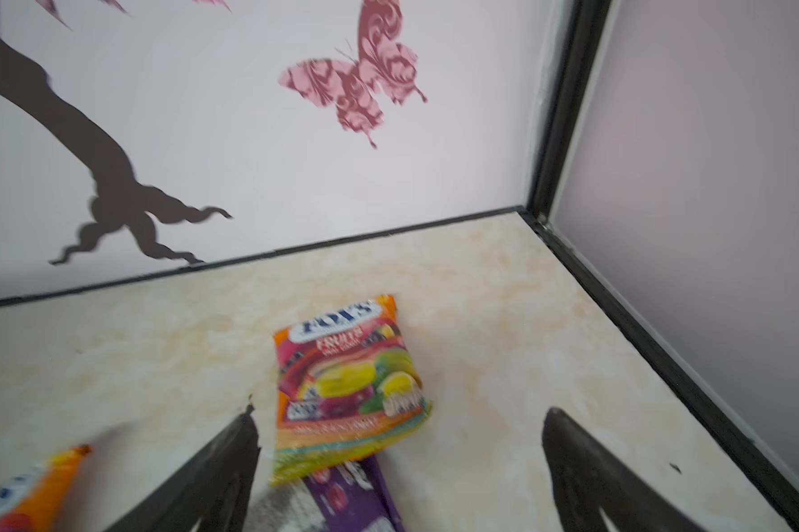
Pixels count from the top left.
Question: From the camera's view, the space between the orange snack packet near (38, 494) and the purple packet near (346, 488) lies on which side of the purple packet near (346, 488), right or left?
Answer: left

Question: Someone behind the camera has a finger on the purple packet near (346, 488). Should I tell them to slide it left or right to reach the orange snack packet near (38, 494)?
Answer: left

